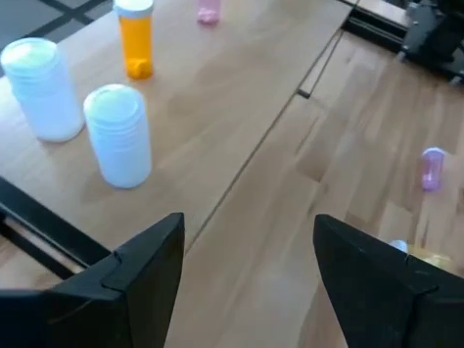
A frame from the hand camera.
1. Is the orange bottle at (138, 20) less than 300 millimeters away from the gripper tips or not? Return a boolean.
true
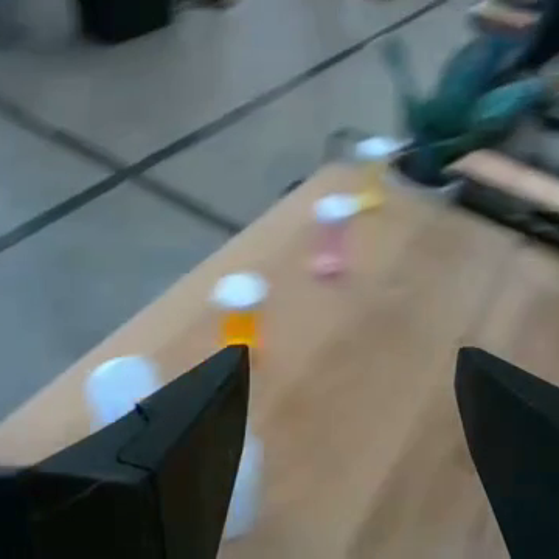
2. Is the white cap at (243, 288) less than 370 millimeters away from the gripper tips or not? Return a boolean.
true
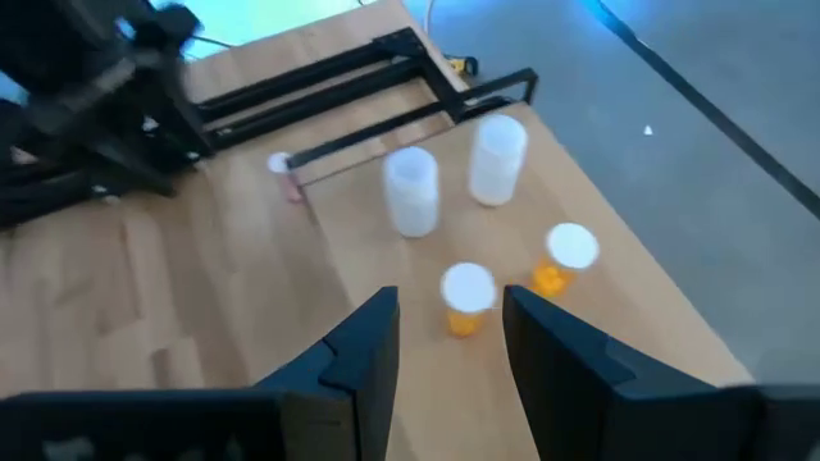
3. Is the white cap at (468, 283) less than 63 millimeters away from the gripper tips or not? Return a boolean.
false
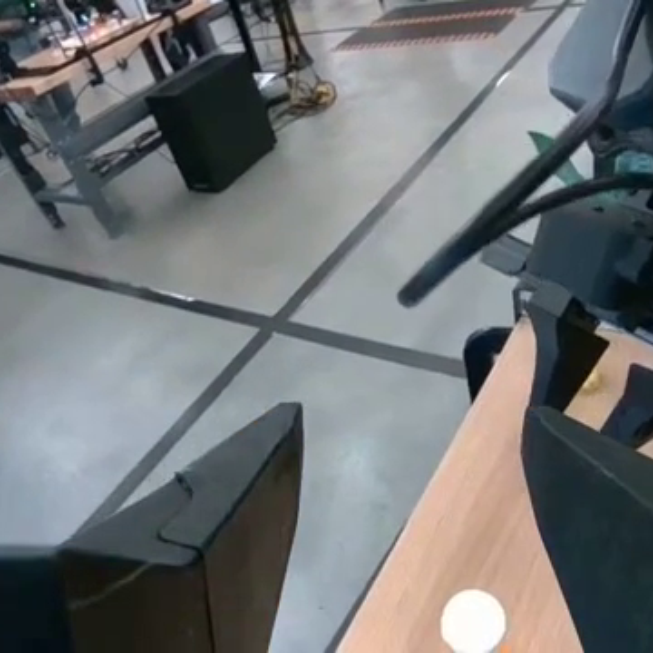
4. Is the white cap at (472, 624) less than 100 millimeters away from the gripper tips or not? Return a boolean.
false
